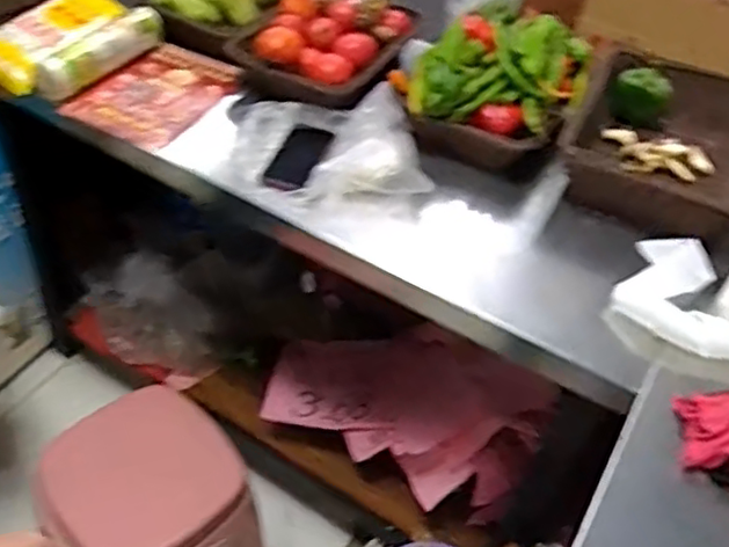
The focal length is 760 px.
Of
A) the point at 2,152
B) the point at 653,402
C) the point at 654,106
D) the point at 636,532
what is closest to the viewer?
the point at 636,532

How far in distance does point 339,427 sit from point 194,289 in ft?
1.472

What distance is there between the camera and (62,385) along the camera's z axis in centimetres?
181.8

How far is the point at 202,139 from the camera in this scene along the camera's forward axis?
3.994 feet

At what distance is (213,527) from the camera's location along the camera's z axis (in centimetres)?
113.3

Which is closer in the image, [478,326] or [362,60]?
[478,326]

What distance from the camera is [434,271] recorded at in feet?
3.639

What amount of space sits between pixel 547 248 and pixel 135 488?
90.2cm

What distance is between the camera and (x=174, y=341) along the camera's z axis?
1.687m

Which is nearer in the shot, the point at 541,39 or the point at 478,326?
the point at 478,326

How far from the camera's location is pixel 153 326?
1.687 m

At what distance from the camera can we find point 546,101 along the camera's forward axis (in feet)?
3.916

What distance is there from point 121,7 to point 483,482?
1116 mm

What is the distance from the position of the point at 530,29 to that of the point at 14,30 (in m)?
0.878

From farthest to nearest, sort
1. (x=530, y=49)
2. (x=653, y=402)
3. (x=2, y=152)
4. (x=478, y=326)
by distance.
(x=2, y=152)
(x=530, y=49)
(x=478, y=326)
(x=653, y=402)

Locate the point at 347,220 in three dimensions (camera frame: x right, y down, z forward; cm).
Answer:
(-2.6, -7.8, 111.5)

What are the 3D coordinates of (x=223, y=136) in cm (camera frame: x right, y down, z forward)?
(-22.8, -22.2, 120.7)

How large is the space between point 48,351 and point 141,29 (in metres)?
0.892

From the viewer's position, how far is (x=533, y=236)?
1.133 metres

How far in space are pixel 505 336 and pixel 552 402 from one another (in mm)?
376

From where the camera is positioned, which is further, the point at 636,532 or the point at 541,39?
the point at 541,39

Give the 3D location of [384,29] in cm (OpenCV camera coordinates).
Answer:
(3.5, -44.2, 137.7)

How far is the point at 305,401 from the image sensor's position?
1.546 m
